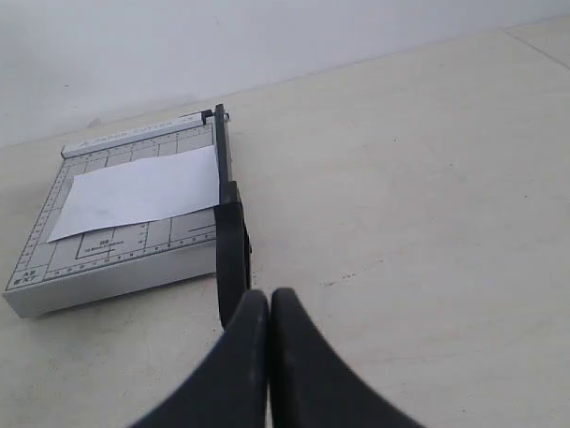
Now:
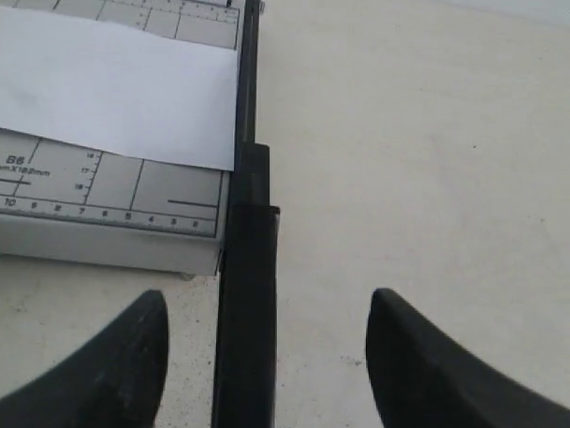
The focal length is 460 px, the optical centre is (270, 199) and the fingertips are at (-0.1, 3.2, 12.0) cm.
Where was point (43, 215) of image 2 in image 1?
[125, 260]
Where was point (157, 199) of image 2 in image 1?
[183, 232]
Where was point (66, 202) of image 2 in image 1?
[135, 250]
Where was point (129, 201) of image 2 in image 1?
[168, 239]
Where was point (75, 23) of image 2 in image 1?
[119, 168]
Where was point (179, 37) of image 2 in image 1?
[179, 151]
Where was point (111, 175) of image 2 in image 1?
[156, 230]
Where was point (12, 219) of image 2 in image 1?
[110, 267]
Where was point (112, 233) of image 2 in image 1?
[163, 256]
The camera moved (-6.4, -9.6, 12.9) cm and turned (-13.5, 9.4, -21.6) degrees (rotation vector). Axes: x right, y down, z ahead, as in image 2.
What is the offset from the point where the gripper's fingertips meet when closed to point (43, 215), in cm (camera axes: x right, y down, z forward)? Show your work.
Same point in image 1: (125, 260)
Lens distortion: small
Without the rotation = (125, 260) rotated by (13.5, -9.4, 21.6) degrees = (43, 76)
Disparity in y = 76 - 215 = -139 px
Pixels from centre = 76 - 199 = -123 px
Depth = (focal length * move down - pixels from centre * move ahead) / disparity = (460 * (-9.6) - (-123) * 12.9) / (-139) = (-4416 - (-1586.7)) / (-139) = -2829.3 / (-139) = 20.4 cm
Right of the camera = (x - centre x) * depth / focal length = (43 - 270) * 20.4 / 460 = -10.1 cm
Down from the camera = (y - centre y) * depth / focal length = (215 - 199) * 20.4 / 460 = 0.7 cm
From the fingertips = (right, down, depth) - fingertips = (-10.1, 0.7, 20.4) - (-0.1, 3.2, 12.0) = (-10.0, -2.5, 8.4) cm
Between the fingers? no
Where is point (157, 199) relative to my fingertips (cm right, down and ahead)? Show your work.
Same point in image 1: (183, 232)
Lens distortion: small
Without the rotation = (183, 232) rotated by (13.5, -9.4, 21.6) degrees = (115, 72)
Disparity in y = 72 - 199 = -127 px
Pixels from centre = 72 - 199 = -127 px
Depth = (focal length * move down - pixels from centre * move ahead) / disparity = (460 * (-9.6) - (-127) * 12.9) / (-127) = (-4416 - (-1638.3)) / (-127) = -2777.7 / (-127) = 21.9 cm
Right of the camera = (x - centre x) * depth / focal length = (157 - 270) * 21.9 / 460 = -5.4 cm
Down from the camera = (y - centre y) * depth / focal length = (199 - 199) * 21.9 / 460 = 0.0 cm
From the fingertips = (right, down, depth) - fingertips = (-5.4, 0.0, 21.9) - (-0.1, 3.2, 12.0) = (-5.3, -3.2, 9.9) cm
Between the fingers? no
